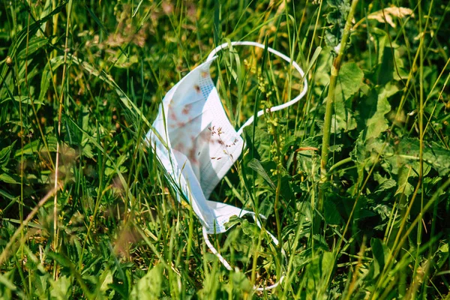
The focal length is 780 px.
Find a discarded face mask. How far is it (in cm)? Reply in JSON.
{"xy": [203, 145], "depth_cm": 74.9}
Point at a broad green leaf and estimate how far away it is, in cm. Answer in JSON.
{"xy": [345, 95], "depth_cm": 74.2}
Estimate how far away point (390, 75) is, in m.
0.789
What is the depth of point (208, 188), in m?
0.745
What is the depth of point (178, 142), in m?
0.738
